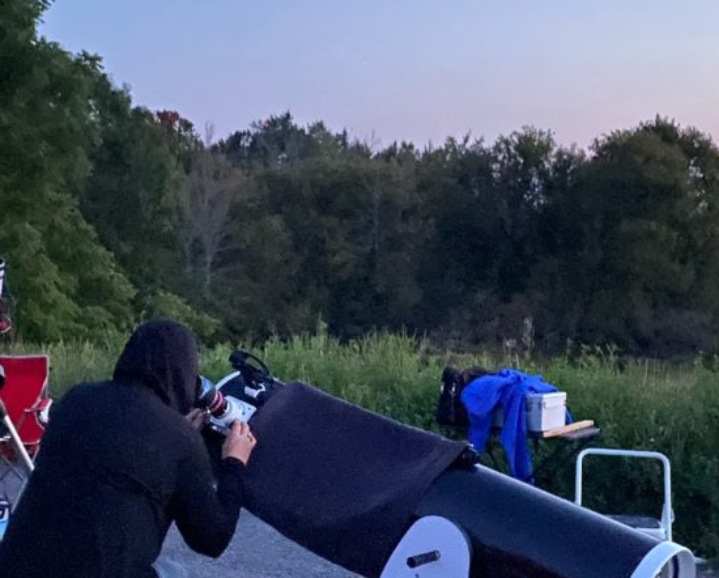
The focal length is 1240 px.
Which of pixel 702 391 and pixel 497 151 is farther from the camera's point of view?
pixel 497 151

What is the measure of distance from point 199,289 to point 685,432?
93.3 ft

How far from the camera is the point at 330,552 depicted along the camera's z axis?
3.51 meters

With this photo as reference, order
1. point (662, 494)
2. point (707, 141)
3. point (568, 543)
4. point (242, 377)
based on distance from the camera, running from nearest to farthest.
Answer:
point (568, 543) → point (242, 377) → point (662, 494) → point (707, 141)

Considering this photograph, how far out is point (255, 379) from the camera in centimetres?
399

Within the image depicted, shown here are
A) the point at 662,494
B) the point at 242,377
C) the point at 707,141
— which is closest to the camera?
the point at 242,377

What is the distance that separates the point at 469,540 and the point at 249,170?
36858 mm

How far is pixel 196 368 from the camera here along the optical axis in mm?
3637

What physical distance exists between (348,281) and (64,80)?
9941mm

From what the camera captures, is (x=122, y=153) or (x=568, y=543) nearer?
(x=568, y=543)

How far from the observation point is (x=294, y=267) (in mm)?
35025

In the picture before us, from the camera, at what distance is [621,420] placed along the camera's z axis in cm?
826

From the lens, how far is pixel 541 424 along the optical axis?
22.4 feet

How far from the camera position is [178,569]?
372 cm

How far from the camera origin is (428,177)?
119 ft

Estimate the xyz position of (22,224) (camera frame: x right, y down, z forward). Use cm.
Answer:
(-754, -144, 2791)

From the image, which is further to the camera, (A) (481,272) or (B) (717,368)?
(A) (481,272)

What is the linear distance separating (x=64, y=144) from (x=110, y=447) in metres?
26.8

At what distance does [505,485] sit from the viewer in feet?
11.3

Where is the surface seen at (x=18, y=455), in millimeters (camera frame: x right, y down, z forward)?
(-1977, 967, 7139)

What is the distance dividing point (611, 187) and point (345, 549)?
3050 centimetres

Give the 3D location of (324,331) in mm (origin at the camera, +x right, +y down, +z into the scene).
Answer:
(-342, 422, 12234)

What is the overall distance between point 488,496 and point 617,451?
10.1 ft
